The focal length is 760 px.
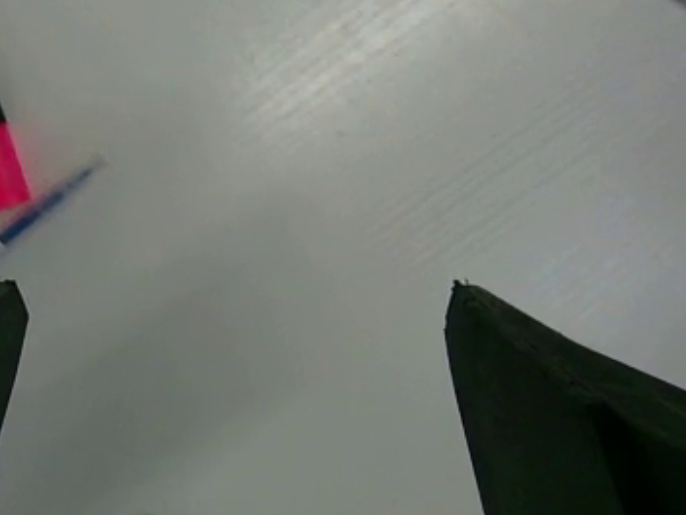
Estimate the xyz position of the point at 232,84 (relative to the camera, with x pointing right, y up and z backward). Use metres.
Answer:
(-0.046, 0.071, -0.307)

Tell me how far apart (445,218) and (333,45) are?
0.09m

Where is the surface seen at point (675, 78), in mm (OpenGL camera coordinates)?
(143, 78, -339)

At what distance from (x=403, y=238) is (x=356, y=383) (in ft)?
0.22

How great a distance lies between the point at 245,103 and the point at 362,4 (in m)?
0.06

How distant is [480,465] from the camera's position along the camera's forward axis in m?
0.13

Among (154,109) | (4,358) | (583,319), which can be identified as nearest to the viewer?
(4,358)

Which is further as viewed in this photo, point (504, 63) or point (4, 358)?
point (504, 63)

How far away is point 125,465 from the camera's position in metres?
0.33

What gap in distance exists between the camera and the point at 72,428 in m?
0.32

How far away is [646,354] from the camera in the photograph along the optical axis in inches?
14.11

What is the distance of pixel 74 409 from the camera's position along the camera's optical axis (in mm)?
318

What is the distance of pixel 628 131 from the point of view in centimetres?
33.9

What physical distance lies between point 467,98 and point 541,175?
47mm

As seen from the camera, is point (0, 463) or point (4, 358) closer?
point (4, 358)

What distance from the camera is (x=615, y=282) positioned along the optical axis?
0.35 m

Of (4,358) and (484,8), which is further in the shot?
(484,8)

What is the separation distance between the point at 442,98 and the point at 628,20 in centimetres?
8.7

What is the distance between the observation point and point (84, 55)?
0.966ft

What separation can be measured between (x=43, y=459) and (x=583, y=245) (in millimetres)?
251

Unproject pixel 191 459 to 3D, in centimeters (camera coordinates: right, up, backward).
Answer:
(-6.6, -8.7, -33.1)

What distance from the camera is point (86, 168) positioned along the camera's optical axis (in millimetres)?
302

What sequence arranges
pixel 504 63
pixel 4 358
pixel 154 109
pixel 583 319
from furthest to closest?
pixel 583 319
pixel 504 63
pixel 154 109
pixel 4 358
